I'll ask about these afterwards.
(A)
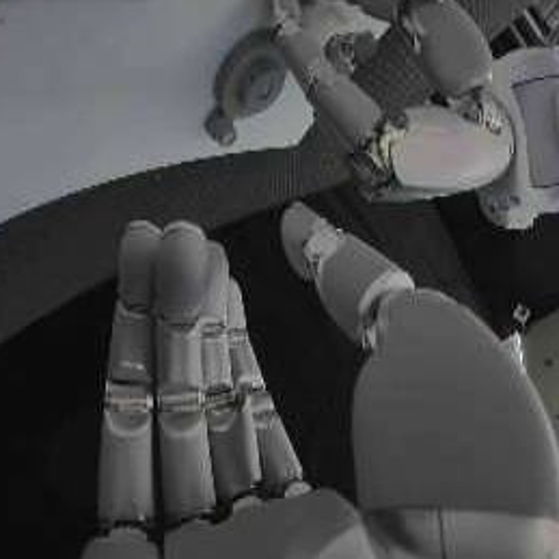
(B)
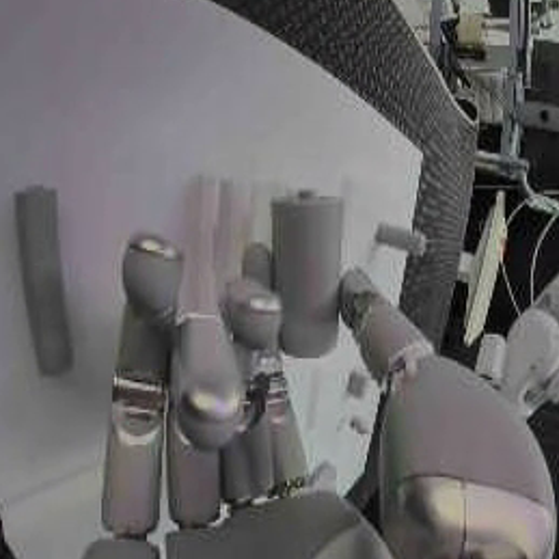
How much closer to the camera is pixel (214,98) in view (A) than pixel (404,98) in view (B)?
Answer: 7 centimetres
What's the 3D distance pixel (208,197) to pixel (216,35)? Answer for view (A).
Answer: 18 centimetres
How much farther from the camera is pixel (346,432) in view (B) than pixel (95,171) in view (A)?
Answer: 14 centimetres
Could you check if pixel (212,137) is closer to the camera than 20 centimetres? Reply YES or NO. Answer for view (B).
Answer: YES
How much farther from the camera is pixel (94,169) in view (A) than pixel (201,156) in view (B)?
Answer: 3 centimetres
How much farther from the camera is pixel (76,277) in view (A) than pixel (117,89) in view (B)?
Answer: 14 centimetres
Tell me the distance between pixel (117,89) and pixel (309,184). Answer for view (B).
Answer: 12 centimetres
